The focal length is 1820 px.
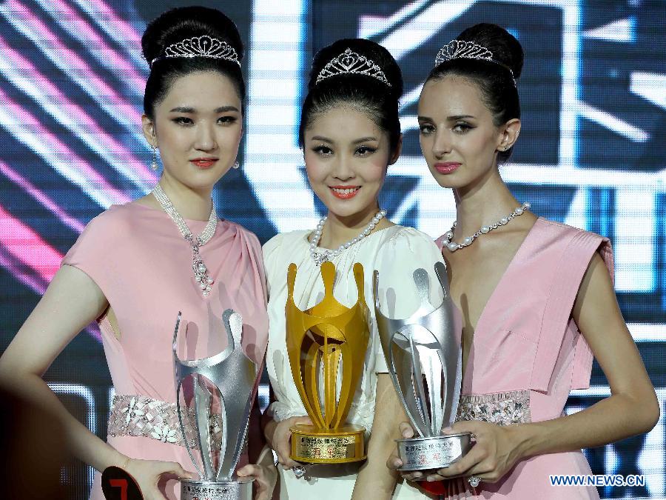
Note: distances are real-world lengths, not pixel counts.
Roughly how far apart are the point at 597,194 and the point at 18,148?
2.27 metres

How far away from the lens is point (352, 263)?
14.3ft

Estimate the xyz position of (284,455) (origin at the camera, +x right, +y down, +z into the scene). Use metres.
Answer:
(-0.11, 0.46, 4.11)

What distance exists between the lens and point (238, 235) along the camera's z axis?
4699mm

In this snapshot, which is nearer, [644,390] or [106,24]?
[644,390]

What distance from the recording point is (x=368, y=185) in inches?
173

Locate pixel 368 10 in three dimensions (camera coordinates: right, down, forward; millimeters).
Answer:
(139, -931, 7074)

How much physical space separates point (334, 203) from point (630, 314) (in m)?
3.12

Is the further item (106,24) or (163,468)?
(106,24)

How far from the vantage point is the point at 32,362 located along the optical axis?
4062 mm

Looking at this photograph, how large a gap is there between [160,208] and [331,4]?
2.75 meters

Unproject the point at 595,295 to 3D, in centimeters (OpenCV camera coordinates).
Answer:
(63, 11, 436)

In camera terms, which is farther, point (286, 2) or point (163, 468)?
point (286, 2)

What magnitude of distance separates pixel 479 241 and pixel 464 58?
475 mm

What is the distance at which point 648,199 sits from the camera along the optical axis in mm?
7293

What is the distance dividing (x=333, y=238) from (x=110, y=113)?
2.54m

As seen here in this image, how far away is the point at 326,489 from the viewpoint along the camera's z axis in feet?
13.8

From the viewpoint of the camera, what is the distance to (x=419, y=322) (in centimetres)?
378

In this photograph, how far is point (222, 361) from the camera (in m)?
3.74

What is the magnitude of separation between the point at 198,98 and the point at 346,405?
35.1 inches

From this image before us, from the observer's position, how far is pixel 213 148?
441 cm
